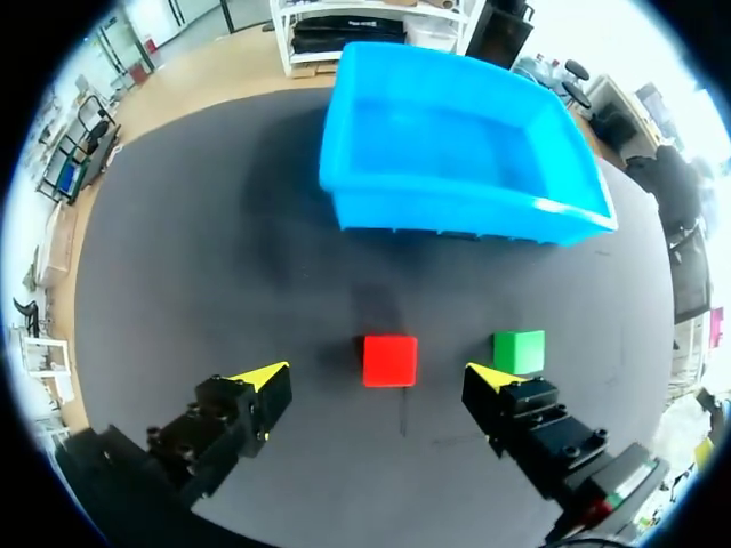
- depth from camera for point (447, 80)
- 0.164 metres
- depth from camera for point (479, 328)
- 0.167 metres
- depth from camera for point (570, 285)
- 0.181 metres
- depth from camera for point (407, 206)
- 0.132 metres
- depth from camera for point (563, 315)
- 0.174 metres
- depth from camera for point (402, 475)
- 0.141 metres
